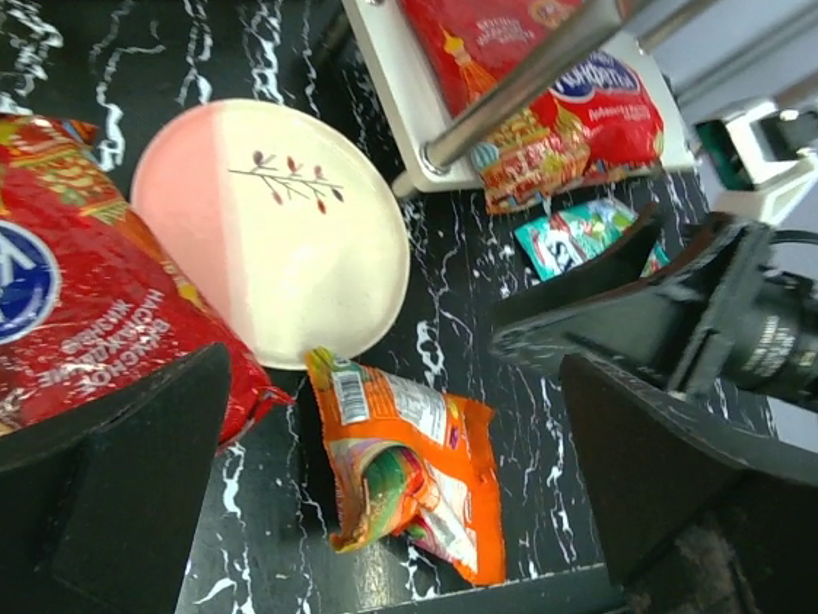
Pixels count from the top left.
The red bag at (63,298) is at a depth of 10.5 in.
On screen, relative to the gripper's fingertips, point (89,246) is higher.
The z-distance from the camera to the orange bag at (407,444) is 13.6 in.
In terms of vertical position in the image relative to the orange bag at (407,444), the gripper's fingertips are further up.
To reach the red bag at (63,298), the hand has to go left.
